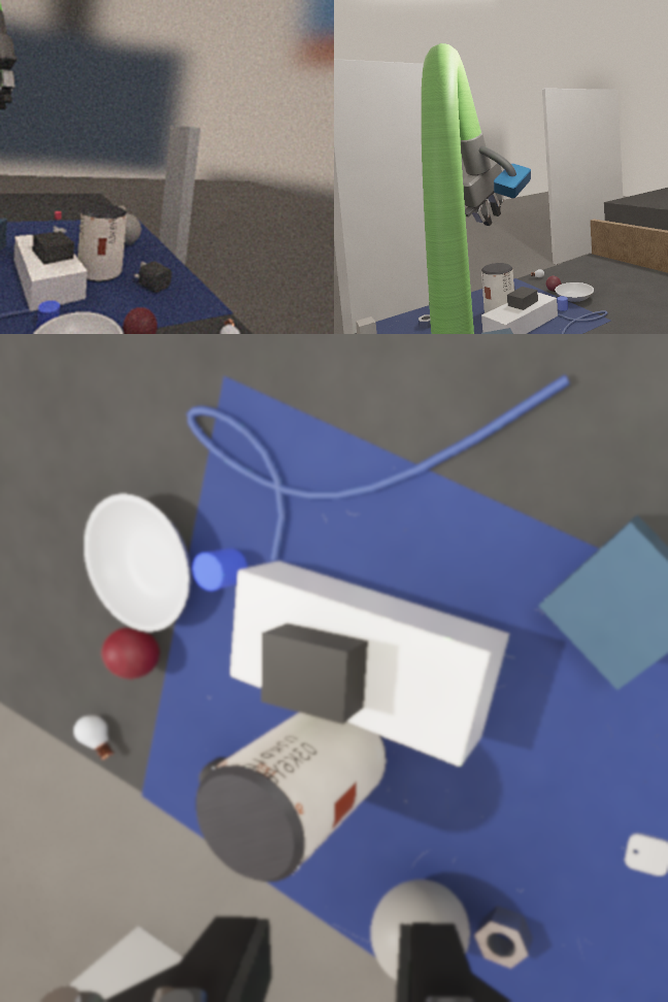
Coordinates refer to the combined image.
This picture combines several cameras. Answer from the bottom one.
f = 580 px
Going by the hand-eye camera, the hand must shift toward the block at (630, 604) up.
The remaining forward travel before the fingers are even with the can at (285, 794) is 19.9 cm.
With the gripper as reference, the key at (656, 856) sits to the right.
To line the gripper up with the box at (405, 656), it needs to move 0.6 cm to the right.
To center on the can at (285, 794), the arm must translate left.
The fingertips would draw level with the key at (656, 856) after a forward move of 22.7 cm.
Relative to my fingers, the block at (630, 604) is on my right.
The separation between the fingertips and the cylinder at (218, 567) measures 32.7 cm.
